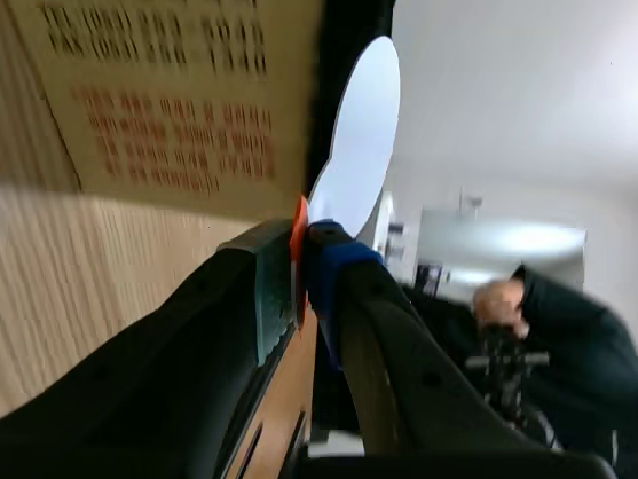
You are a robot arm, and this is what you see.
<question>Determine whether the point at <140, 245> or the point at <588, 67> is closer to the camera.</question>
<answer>The point at <140, 245>.</answer>
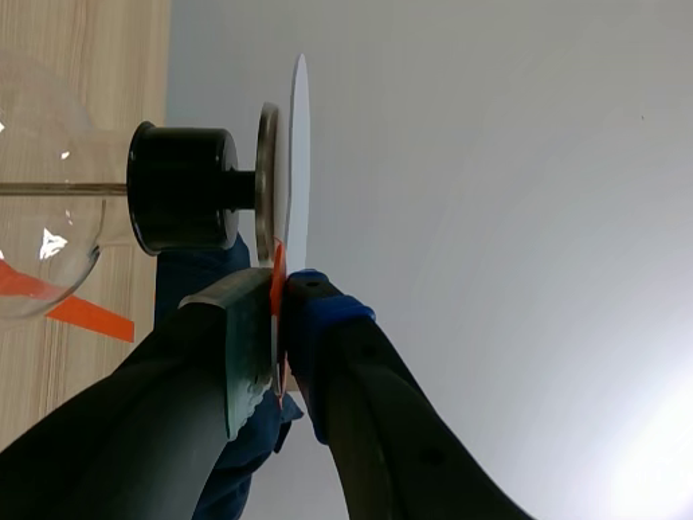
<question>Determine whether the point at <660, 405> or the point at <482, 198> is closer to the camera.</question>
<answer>The point at <482, 198>.</answer>
